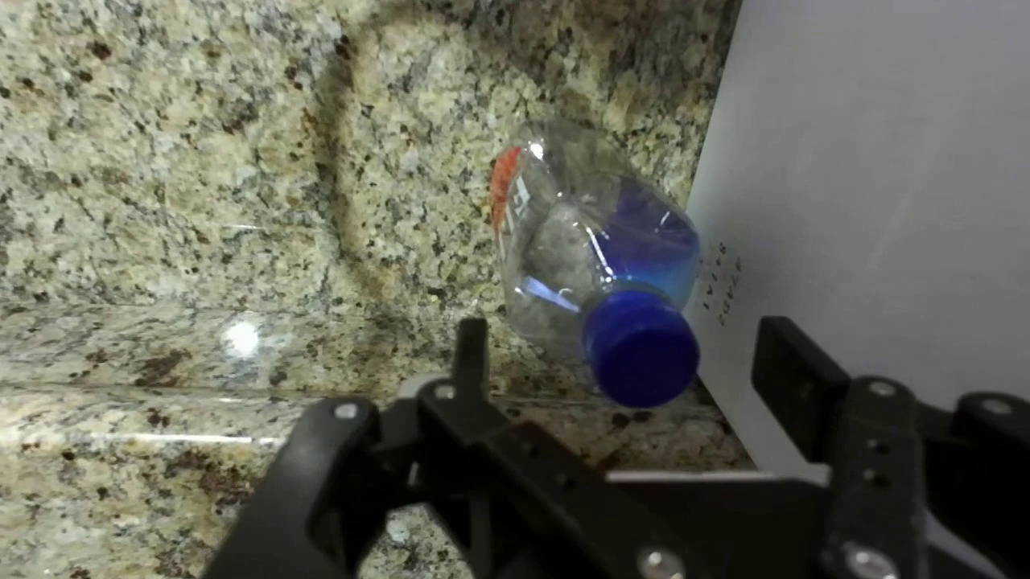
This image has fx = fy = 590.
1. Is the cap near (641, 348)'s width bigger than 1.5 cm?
Yep
